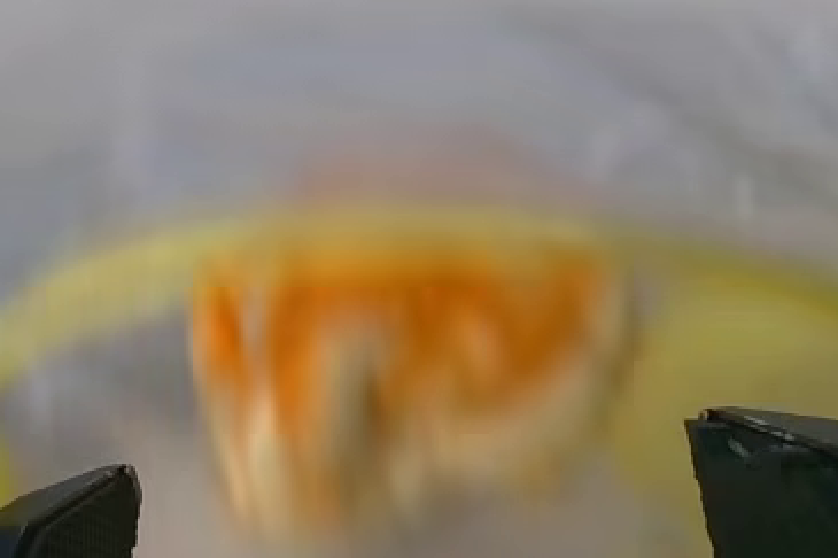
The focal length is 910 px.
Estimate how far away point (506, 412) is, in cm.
17.2
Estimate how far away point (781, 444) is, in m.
0.081
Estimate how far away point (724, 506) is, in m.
0.094
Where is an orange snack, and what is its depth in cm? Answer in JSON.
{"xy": [373, 391], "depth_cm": 18.2}
